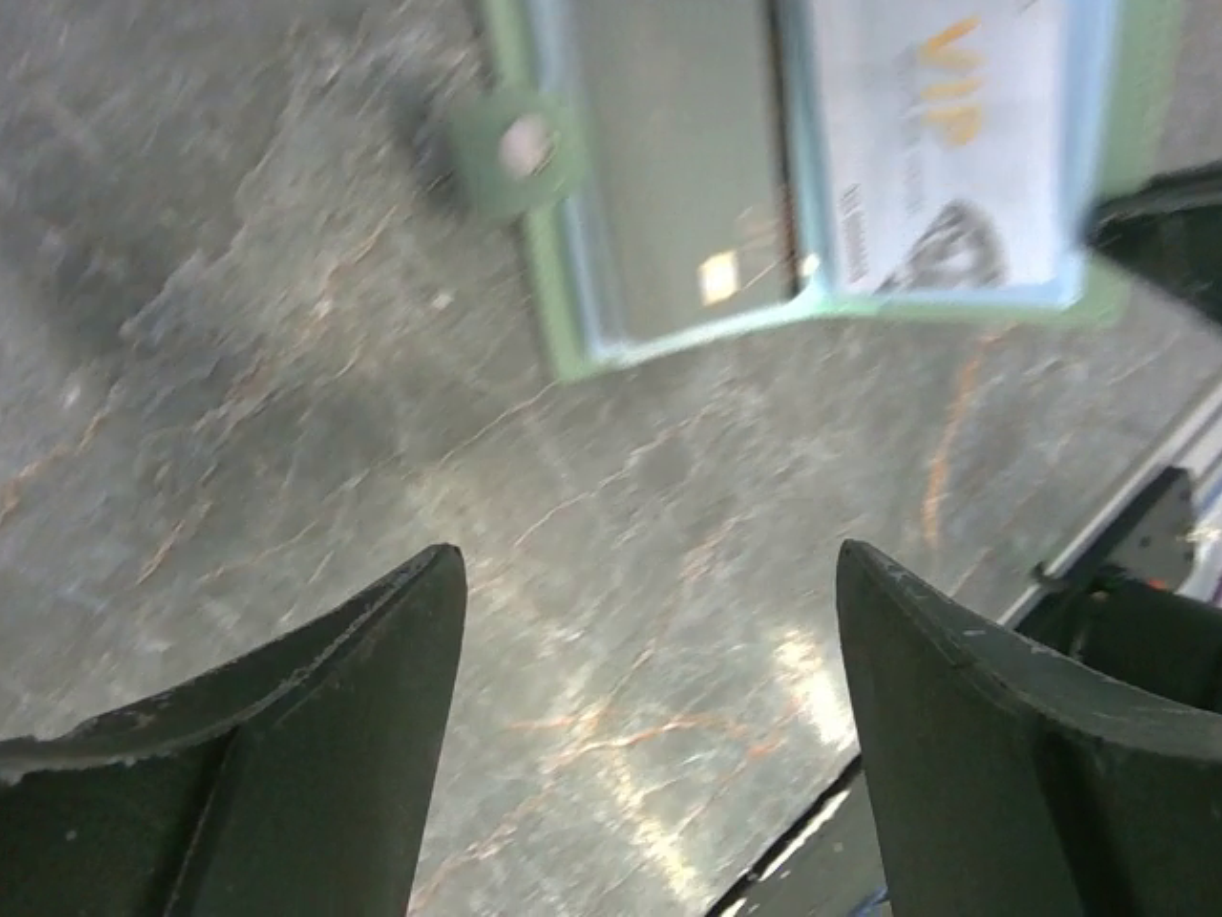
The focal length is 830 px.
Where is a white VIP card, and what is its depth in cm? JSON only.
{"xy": [940, 71], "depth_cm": 18.6}
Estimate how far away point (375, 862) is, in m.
0.101
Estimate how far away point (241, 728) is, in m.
0.073
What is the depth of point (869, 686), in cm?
12.5
